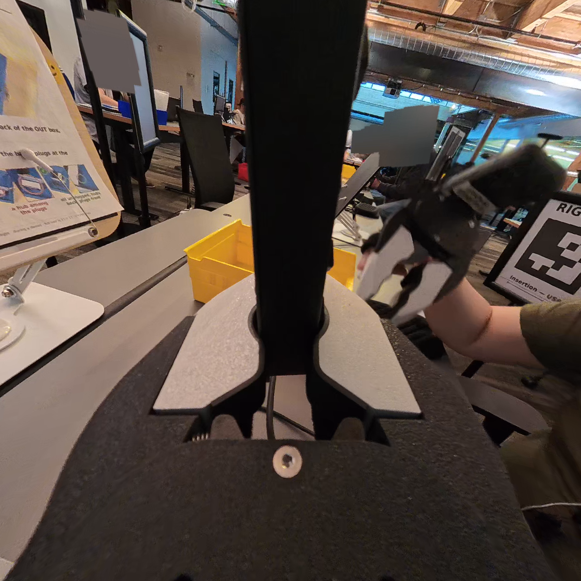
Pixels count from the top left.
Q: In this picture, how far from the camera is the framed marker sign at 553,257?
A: About 25.7 inches
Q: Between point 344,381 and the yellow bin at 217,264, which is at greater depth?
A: The yellow bin at 217,264
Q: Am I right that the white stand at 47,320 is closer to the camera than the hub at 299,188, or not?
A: No
